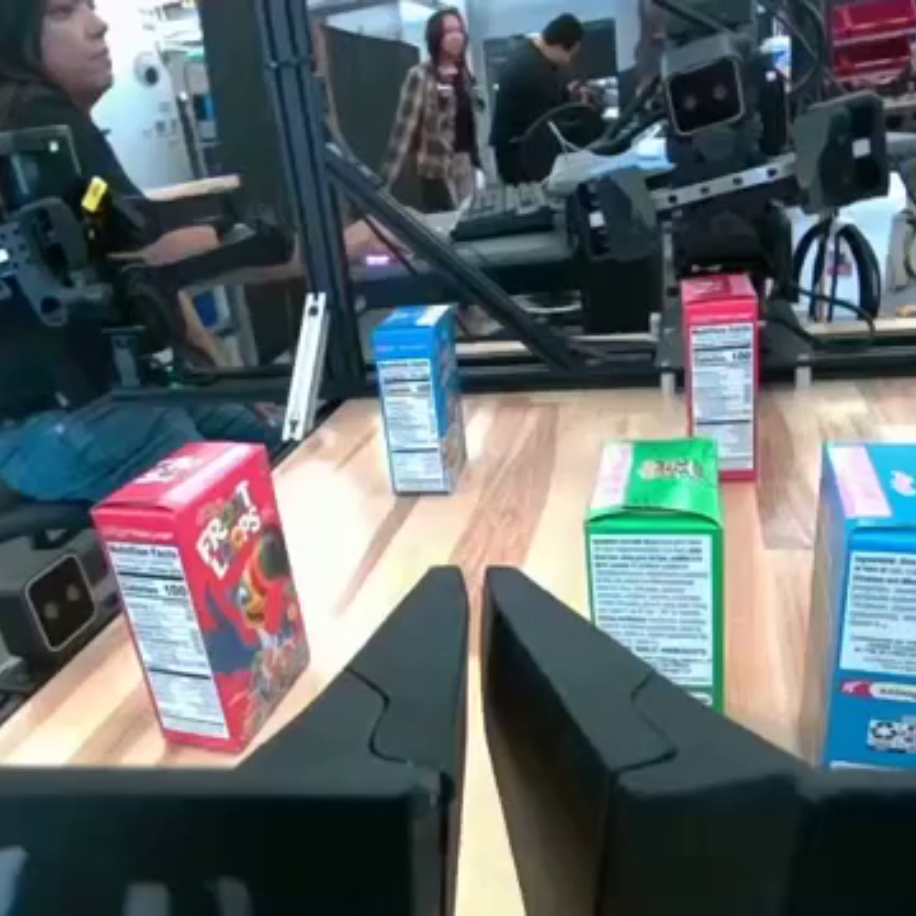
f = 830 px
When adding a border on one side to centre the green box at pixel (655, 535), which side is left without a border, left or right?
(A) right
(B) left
B
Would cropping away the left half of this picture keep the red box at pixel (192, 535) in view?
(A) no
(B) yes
A
